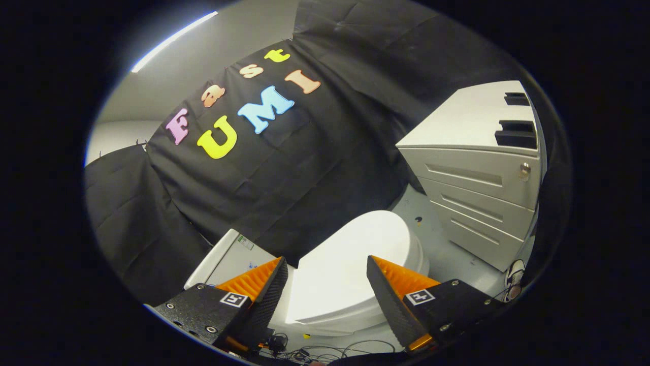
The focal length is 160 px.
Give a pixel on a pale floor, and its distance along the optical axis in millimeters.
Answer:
(447,254), 581 millimeters

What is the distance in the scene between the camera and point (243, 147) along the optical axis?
3.324ft

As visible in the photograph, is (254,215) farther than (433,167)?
Yes

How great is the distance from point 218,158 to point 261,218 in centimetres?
60.5

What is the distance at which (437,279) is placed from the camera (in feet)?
1.636

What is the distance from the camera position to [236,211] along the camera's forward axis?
1.027 m

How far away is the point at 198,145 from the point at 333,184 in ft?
3.707

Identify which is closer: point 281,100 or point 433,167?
point 433,167

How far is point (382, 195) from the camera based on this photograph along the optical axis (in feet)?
4.198

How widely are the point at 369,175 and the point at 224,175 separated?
1.083 m

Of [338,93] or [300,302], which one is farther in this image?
[338,93]

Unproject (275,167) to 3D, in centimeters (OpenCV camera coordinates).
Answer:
(-37.2, -14.3, 107.8)

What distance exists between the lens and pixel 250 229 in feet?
3.493

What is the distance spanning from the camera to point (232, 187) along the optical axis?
101.1 cm

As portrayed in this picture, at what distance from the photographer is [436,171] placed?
0.358 meters

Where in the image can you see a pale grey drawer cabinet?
(482, 188)

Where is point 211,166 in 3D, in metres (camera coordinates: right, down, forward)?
(-0.859, -0.156, 0.954)

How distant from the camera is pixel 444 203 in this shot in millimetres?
432

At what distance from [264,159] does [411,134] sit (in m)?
0.946

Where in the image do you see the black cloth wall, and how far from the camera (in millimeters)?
(314, 168), 1138 millimeters
